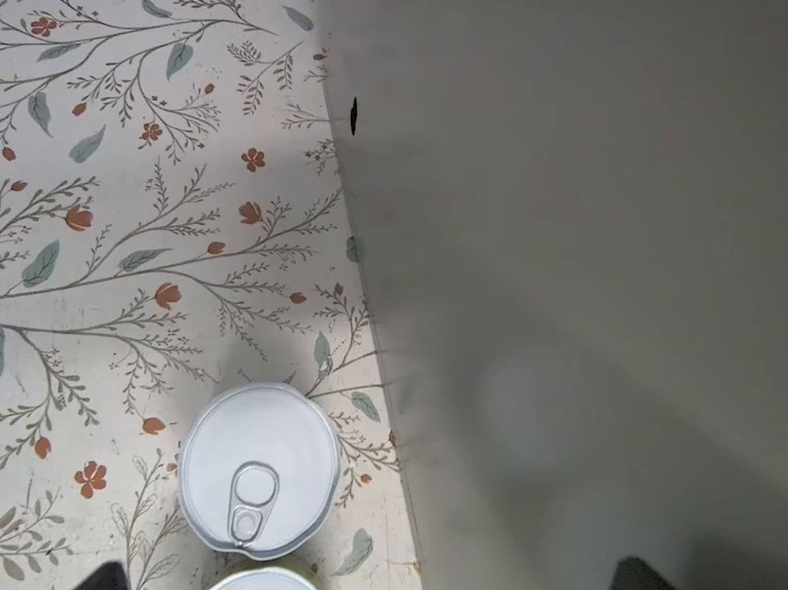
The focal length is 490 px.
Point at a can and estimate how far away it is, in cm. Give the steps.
Pixel: (260, 457)
Edge pixels: (181, 452), (335, 486)
Size in pixels = √((335 − 181)² + (486 − 452)²) = 158 px
Real size ≈ 7.3 cm
Depth = focal length × real size / size in pixels = 490 × 7.3 / 158 = 22.6 cm
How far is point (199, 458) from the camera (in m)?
0.227
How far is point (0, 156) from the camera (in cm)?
31.4
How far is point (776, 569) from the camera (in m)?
0.069
